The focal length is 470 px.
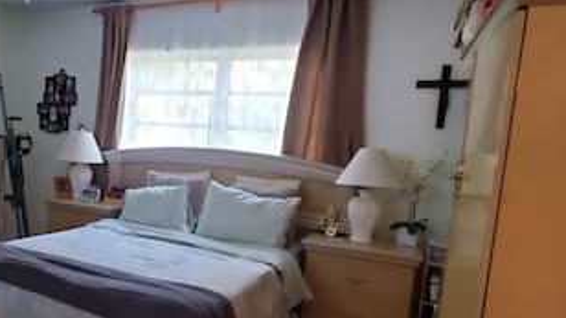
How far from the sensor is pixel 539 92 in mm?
1021

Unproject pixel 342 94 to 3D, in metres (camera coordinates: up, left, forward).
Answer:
(0.41, -0.36, 3.38)

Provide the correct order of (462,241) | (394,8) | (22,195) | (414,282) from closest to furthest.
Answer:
1. (462,241)
2. (414,282)
3. (394,8)
4. (22,195)

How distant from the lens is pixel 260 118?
3621 millimetres

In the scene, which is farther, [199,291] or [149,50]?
[149,50]

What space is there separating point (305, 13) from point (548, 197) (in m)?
2.75

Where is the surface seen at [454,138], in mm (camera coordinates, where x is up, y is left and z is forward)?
(102, -1010, 3255)

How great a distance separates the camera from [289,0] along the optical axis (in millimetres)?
3556

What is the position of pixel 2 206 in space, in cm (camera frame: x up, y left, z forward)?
(-45, 270, 412)

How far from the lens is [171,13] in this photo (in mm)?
3827

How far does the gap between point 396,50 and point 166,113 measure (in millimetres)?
1752

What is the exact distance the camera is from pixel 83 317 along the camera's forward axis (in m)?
1.75

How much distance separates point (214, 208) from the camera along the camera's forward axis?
3.11 meters

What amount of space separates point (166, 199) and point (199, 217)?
10.6 inches

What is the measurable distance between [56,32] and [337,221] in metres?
2.99

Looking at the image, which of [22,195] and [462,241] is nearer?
[462,241]

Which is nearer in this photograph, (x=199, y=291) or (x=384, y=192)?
(x=199, y=291)

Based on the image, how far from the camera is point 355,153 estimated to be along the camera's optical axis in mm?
3310

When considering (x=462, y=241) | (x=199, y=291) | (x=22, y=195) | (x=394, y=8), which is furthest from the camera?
(x=22, y=195)

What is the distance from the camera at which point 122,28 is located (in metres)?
3.87

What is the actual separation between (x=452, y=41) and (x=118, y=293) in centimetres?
251

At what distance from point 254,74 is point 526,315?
2.87 metres

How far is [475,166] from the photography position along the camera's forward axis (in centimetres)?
133
